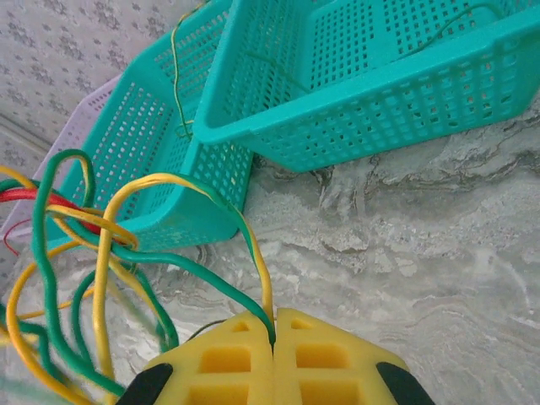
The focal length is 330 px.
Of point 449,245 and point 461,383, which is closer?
point 461,383

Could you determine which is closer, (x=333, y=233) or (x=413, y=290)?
(x=413, y=290)

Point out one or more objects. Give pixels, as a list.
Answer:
- yellow-and-green strand (253, 253)

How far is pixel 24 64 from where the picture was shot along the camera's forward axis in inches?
25.85

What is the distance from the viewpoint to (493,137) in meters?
0.238

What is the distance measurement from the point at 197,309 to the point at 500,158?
0.936 feet

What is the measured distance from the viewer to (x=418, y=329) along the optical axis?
205mm

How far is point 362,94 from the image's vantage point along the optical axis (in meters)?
0.183

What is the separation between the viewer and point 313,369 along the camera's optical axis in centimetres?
6.2

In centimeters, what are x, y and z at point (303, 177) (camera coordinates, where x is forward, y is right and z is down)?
(32.9, 3.2, -2.5)

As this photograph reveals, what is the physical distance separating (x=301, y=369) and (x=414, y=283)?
18.3cm

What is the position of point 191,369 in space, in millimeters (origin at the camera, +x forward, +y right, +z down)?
(62, -15, 32)

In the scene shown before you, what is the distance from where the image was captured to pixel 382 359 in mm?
65

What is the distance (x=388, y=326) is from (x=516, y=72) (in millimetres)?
171

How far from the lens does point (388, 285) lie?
9.04 inches

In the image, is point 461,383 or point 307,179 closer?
point 461,383

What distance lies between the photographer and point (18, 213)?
1.929 feet

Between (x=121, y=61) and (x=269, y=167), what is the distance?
45.5cm
